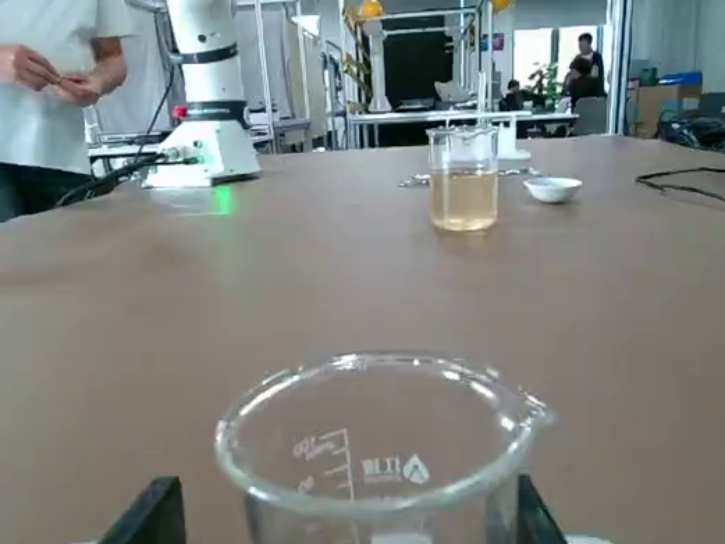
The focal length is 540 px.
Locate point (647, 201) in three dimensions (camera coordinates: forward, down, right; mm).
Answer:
(652, -87, 350)

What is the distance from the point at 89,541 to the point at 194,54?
98.1cm

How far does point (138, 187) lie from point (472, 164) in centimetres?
79.9

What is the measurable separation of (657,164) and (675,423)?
867 mm

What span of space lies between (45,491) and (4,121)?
4.067ft

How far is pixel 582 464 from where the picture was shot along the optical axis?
0.630ft

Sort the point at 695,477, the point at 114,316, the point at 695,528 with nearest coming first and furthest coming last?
the point at 695,528 → the point at 695,477 → the point at 114,316

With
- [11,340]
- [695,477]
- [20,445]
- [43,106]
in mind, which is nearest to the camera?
[695,477]

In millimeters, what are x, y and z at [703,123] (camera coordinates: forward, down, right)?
(1230, -345, 790)

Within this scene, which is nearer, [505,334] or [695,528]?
[695,528]

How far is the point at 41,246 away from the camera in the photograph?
0.61 m

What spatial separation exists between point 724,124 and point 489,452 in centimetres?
132.8

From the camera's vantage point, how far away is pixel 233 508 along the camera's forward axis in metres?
0.18

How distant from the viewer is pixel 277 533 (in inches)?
4.72

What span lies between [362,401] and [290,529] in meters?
0.05

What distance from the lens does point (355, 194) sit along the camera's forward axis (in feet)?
2.77

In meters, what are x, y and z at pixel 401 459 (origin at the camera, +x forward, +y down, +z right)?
(0.153, 0.054, 0.011)

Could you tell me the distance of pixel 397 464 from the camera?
153mm

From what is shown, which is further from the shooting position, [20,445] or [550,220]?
[550,220]

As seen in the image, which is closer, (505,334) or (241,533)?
(241,533)

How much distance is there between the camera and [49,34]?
3.997ft

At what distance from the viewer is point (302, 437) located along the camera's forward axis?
6.01 inches

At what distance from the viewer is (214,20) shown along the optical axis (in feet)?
3.19
